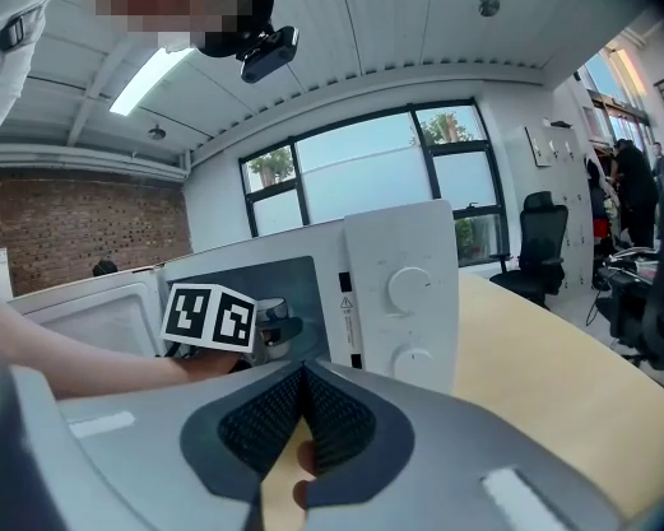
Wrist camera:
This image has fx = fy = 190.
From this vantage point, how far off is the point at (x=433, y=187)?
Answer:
2.20 metres.
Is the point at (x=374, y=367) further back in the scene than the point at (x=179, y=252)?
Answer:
Nope.
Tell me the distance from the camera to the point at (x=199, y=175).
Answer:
2.63 metres.
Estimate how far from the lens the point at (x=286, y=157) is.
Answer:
2.57 metres.
